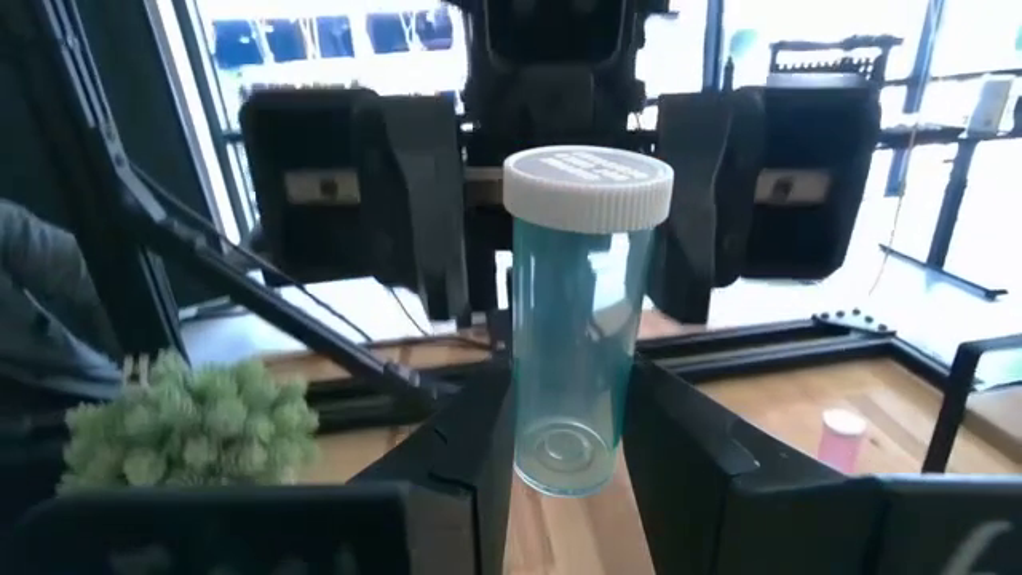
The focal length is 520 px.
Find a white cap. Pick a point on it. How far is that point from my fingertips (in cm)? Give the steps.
Where the fingertips would meet: pixel (572, 376), depth ≈ 10.9 cm
White cap: pixel (580, 189), depth ≈ 7.3 cm
Ahead = object depth - fingertip depth = 7.3 - 10.9 = -3.6 cm
Right of the fingertips ≈ -0.2 cm
Down from the fingertips ≈ -3.3 cm
Straight-line distance = sqrt(ahead^2 + right^2 + down^2) = sqrt((-3.6)^2 + (-0.2)^2 + (-3.3)^2) = 4.9 cm
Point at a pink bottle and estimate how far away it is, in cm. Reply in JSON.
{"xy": [842, 422], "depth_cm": 37.6}
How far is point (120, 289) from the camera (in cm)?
41.5
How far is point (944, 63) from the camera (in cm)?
306.0
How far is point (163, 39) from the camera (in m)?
2.550
